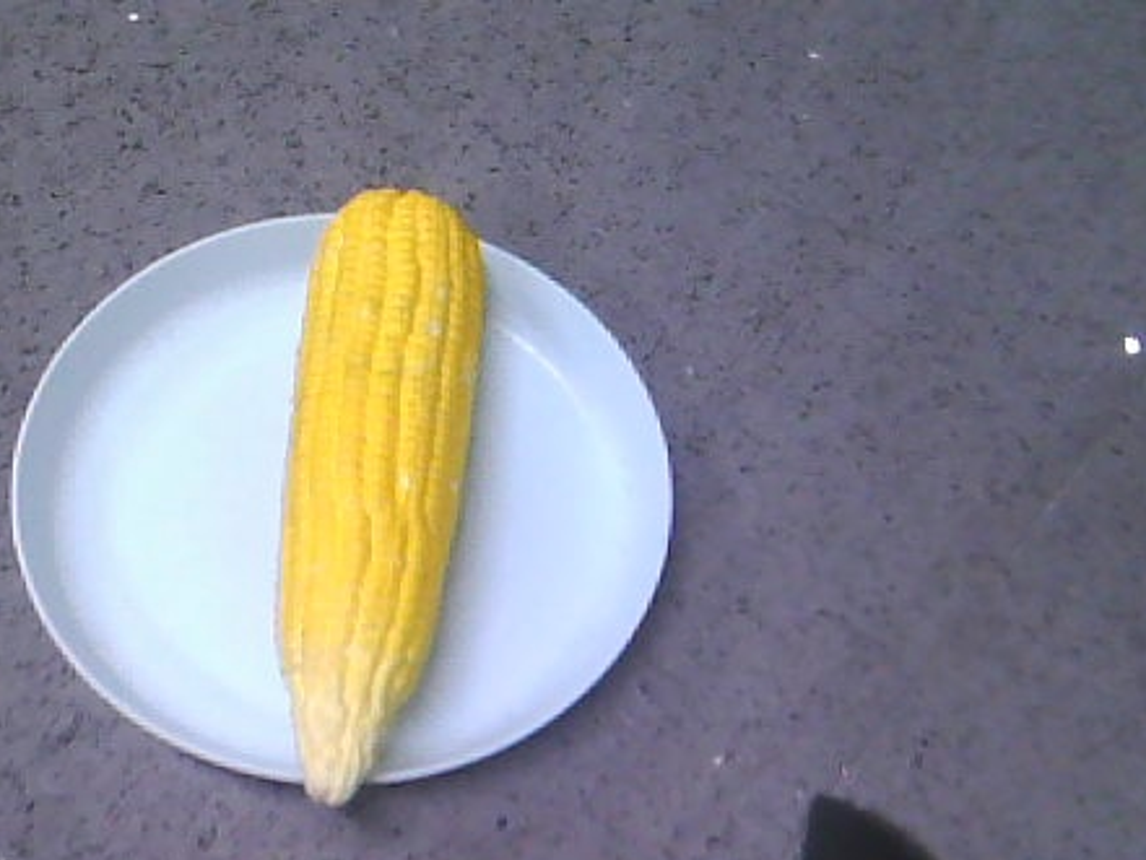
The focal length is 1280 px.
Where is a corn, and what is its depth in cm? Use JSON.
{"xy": [393, 310], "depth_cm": 34.7}
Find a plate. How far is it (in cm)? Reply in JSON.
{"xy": [152, 453], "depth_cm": 37.9}
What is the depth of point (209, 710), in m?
0.344
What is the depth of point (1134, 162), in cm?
44.7
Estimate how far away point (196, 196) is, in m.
0.422
